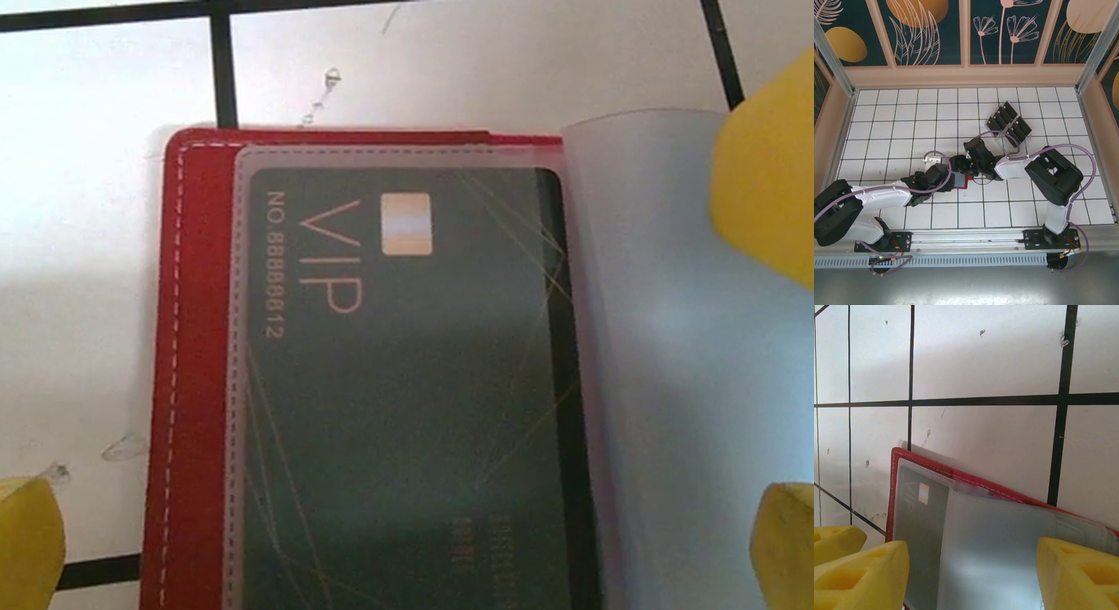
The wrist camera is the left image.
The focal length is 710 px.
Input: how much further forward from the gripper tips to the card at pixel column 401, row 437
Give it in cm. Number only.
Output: 1.8
